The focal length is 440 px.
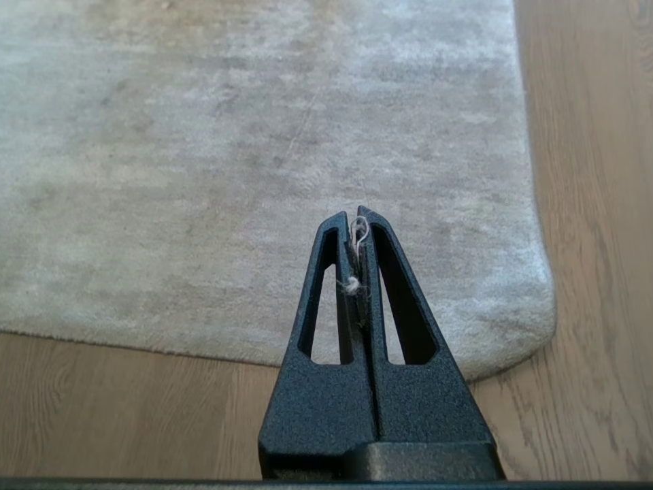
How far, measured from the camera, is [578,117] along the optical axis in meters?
0.926

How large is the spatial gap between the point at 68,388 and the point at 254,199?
0.443 m

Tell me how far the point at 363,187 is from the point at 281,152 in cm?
18.1

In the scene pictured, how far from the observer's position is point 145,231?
0.802 metres

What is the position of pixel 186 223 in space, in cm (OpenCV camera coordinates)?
(-25.9, -4.0, 81.0)

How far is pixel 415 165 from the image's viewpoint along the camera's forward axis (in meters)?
0.864

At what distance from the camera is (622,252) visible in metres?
0.784

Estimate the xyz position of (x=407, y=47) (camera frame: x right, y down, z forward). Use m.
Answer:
(0.182, -0.447, 1.013)

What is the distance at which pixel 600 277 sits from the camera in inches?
30.08

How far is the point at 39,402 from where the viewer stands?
2.239ft

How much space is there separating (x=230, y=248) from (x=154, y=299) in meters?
0.156

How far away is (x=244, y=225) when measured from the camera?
31.79 inches

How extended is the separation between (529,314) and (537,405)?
138 mm

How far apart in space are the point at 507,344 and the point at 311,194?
422mm

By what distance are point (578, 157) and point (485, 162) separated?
18.8cm

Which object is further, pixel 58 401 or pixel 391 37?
pixel 391 37

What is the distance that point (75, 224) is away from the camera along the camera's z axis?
0.809 metres

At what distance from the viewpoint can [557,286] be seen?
758mm

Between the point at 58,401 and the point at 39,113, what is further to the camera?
the point at 39,113

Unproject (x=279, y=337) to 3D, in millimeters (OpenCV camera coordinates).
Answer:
(-78, 151, 716)

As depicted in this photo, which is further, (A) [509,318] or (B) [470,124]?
(B) [470,124]
